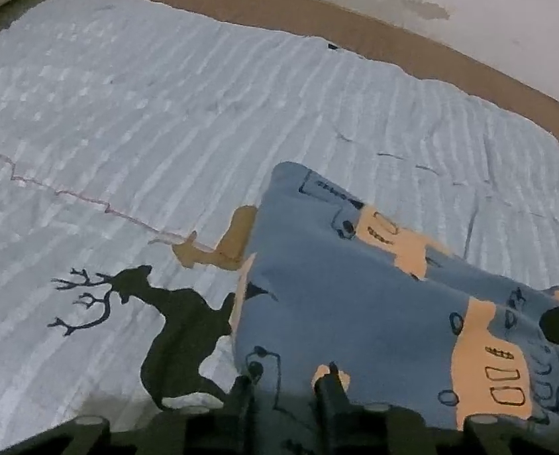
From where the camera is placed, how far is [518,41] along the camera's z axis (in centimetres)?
123.8

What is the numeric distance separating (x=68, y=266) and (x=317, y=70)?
0.389 meters

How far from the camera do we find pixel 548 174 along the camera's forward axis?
0.462 m

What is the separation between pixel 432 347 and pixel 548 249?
0.220 meters

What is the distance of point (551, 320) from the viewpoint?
0.712 ft

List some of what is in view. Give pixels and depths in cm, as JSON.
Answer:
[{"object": "light blue striped bedspread", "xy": [84, 129], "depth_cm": 31.0}]

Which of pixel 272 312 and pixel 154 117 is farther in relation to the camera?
pixel 154 117

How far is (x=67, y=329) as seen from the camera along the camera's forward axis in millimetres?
182

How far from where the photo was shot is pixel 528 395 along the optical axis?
0.608ft

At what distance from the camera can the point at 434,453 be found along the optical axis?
0.081 metres

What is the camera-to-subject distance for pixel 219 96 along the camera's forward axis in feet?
1.323

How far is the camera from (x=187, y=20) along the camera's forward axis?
1.854 feet

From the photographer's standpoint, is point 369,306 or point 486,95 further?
point 486,95

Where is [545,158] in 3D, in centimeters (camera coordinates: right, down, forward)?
(29.5, -8.2, 49.2)

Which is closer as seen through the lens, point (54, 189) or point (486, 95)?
point (54, 189)

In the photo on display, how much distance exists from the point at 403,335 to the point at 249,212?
132 mm

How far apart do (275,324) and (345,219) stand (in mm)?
71

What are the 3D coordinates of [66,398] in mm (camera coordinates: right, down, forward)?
(-76, 59, 156)
